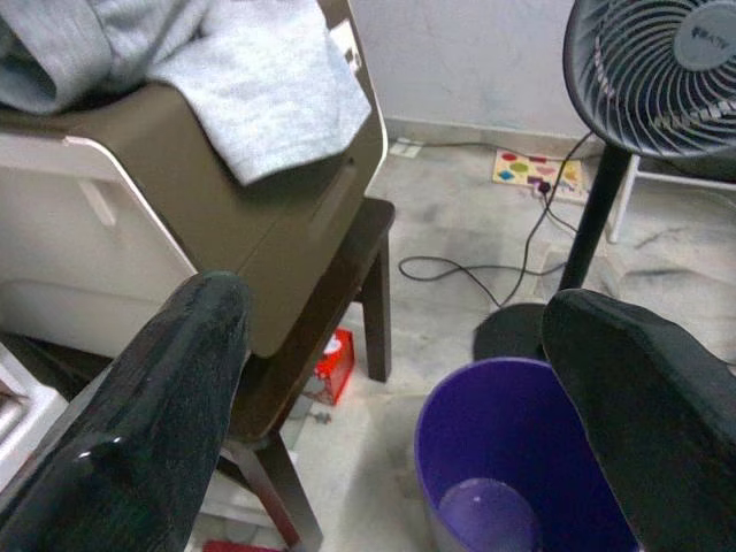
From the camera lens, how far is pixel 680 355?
68mm

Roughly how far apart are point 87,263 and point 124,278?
26 mm

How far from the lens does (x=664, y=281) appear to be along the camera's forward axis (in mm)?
1155

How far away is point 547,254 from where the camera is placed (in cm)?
122.6

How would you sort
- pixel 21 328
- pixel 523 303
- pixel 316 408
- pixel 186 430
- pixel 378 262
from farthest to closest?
1. pixel 523 303
2. pixel 316 408
3. pixel 378 262
4. pixel 21 328
5. pixel 186 430

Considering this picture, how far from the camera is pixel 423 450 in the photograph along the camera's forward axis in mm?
599

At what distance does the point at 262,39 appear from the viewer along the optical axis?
1.053ft

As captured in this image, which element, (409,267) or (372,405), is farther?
(409,267)

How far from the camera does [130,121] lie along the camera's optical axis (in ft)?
0.825

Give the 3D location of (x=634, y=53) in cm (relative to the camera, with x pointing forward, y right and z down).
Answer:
(49.5, 28.4, -24.2)

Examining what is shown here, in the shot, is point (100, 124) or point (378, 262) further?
point (378, 262)

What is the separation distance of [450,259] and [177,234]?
100.8 cm

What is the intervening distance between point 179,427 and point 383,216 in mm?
617

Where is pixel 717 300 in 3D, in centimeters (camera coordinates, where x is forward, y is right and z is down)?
(110.7, 83.3, 5.2)

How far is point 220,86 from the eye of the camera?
294 mm

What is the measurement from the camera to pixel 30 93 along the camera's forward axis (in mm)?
258

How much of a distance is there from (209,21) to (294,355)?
0.319m
